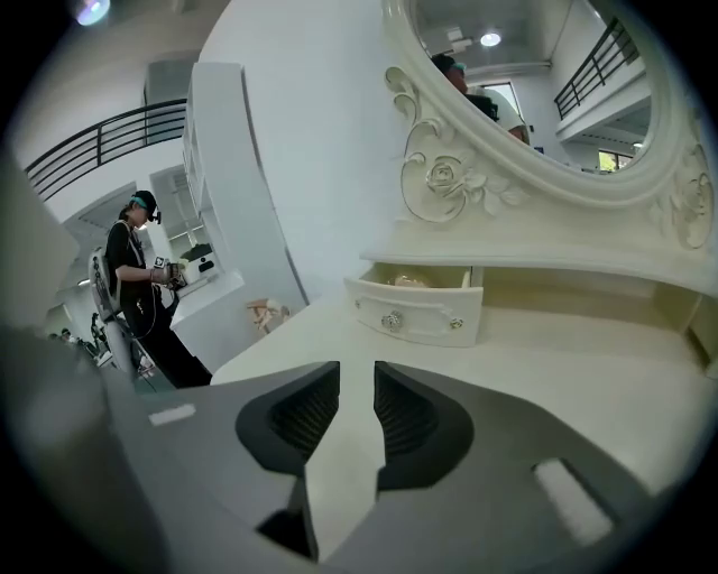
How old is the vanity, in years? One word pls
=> Unknown
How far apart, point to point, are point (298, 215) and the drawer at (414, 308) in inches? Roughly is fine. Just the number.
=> 25
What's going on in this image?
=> A gripper points at an ornate white vanity with an oval mirror and an open drawer, while a person in dark clothes and a cap stands off to the left.
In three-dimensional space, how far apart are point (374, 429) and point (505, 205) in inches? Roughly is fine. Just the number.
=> 14
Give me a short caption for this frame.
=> Gripper facing a white vanity table
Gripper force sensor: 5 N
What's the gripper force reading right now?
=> 5 N
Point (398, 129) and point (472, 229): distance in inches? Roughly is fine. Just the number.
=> 10
